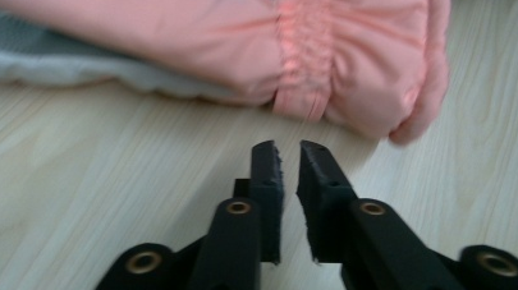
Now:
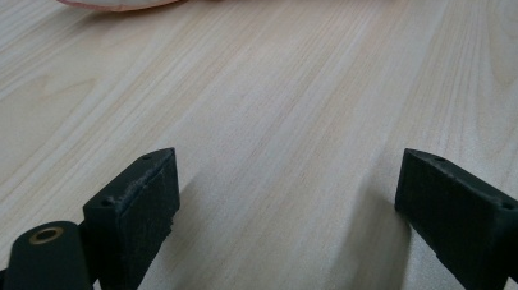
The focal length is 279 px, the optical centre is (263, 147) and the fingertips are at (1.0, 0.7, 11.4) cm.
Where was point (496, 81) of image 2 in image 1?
[459, 205]
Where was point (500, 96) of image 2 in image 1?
[461, 219]
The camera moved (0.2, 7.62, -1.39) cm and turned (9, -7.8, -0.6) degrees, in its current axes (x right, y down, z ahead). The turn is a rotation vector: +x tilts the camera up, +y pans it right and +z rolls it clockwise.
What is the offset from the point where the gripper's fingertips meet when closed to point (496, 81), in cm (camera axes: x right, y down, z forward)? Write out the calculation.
Same point in image 1: (459, 205)
Lens distortion: small
Without the rotation = (459, 205) rotated by (-9, 7.8, 0.6) degrees = (534, 266)
Parallax in y = 266 − 81 = 185 px
Pixels from centre = 266 − 147 = 119 px
Depth = (focal length × move down − pixels from centre × move ahead) ÷ parallax = (279 × 7.62 − 119 × (-1.39)) ÷ 185 = (2125.98 − (-165.41)) ÷ 185 = 2291.39 ÷ 185 = 12.4 cm
Right of the camera ≈ 10.5 cm
Down from the camera ≈ -3.0 cm
From the fingertips = (right, down, depth) − fingertips = (10.5, -3.0, 12.4) − (1.0, 0.7, 11.4) = (9.5, -3.7, 1.0) cm
Between the fingers? no
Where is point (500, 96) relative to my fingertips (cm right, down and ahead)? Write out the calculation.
Same point in image 1: (461, 219)
Lens distortion: small
Without the rotation = (461, 219) rotated by (-9, 7.8, 0.6) degrees = (539, 283)
Parallax in y = 283 − 96 = 187 px
Pixels from centre = 283 − 147 = 136 px
Depth = (focal length × move down − pixels from centre × move ahead) ÷ parallax = (279 × 7.62 − 136 × (-1.39)) ÷ 187 = (2125.98 − (-189.04)) ÷ 187 = 2315.02 ÷ 187 = 12.4 cm
Right of the camera ≈ 10.7 cm
Down from the camera ≈ -2.3 cm
From the fingertips = (right, down, depth) − fingertips = (10.7, -2.3, 12.4) − (1.0, 0.7, 11.4) = (9.7, -3.0, 1.0) cm
Between the fingers? no
